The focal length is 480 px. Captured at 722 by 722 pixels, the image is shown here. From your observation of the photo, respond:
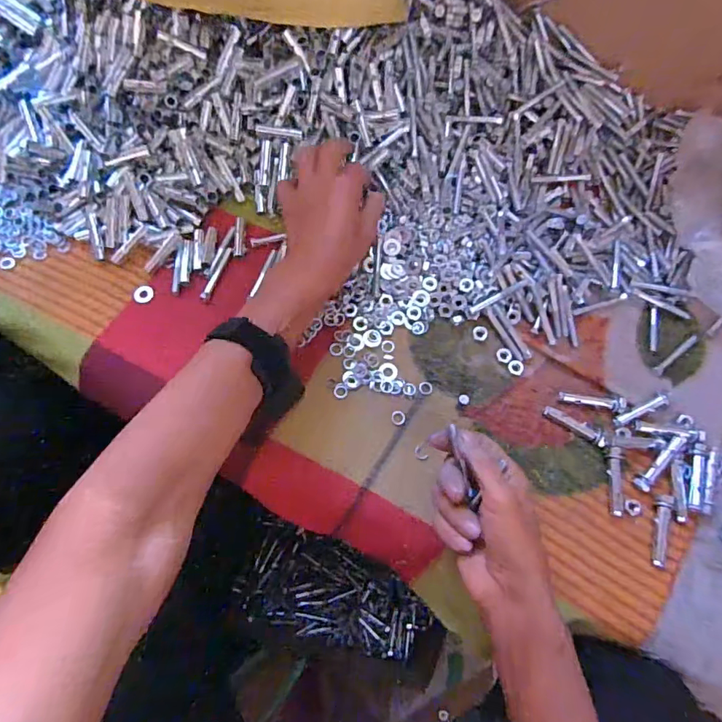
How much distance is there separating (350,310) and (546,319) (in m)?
0.178

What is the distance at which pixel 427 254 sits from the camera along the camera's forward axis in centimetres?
44.1

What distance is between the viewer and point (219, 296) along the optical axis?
0.430 metres

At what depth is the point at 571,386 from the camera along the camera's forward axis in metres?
0.419

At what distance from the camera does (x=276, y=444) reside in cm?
40.1

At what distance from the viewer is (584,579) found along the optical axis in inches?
14.81

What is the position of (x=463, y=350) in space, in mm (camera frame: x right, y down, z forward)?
(94, -10, 430)

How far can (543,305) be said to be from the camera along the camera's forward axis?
1.404 feet

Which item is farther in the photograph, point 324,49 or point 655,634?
point 324,49

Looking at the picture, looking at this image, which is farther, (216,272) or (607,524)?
(216,272)

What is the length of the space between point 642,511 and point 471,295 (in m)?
0.231

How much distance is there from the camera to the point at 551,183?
1.534ft

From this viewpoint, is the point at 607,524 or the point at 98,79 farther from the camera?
the point at 98,79

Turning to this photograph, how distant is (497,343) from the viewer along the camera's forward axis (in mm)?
429

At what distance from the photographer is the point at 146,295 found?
1.435ft

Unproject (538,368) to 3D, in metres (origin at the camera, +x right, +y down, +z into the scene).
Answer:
(0.159, 0.007, 0.423)

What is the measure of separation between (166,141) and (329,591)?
564mm

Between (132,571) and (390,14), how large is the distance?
49.1cm

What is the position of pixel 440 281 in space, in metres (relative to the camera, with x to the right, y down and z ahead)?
(0.074, -0.073, 0.439)

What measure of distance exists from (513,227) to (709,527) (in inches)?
12.00

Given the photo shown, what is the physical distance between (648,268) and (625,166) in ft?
0.378
